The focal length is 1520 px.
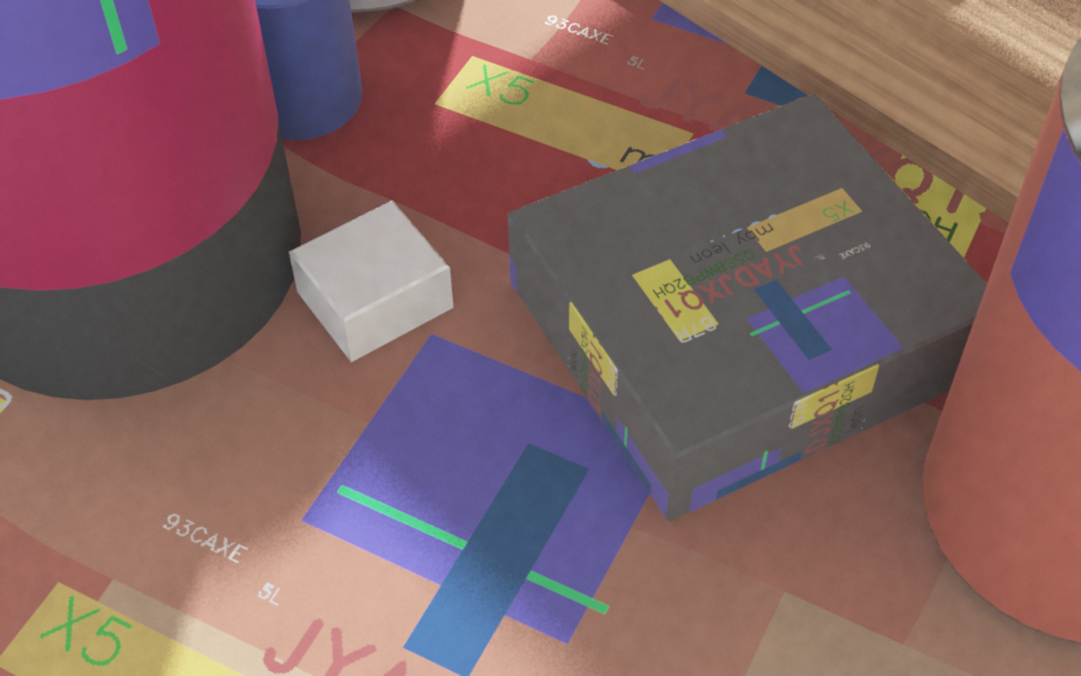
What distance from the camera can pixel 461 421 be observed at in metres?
0.34

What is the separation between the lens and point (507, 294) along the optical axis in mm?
367

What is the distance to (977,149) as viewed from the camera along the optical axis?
1.253 feet

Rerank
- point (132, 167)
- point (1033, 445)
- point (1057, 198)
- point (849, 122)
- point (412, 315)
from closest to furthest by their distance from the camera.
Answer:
point (1057, 198) < point (1033, 445) < point (132, 167) < point (412, 315) < point (849, 122)

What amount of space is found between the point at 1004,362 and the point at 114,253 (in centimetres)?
17.6

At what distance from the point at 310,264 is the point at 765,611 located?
0.13m

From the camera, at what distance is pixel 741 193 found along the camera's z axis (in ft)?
1.15

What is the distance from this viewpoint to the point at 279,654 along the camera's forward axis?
0.31 m

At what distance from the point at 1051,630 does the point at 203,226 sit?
19.3 centimetres

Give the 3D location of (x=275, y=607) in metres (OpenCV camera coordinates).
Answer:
(-0.055, 0.056, 0.317)

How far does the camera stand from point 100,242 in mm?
309

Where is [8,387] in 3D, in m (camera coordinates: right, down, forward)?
(-0.123, 0.011, 0.351)

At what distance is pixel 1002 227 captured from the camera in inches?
14.90

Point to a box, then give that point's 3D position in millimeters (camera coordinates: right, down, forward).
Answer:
(744, 300), at (44, -8, 331)

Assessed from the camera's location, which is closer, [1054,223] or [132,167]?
[1054,223]

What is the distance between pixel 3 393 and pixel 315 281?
7.6 centimetres

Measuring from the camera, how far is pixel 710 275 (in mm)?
335

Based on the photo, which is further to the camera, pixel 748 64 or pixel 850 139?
pixel 748 64
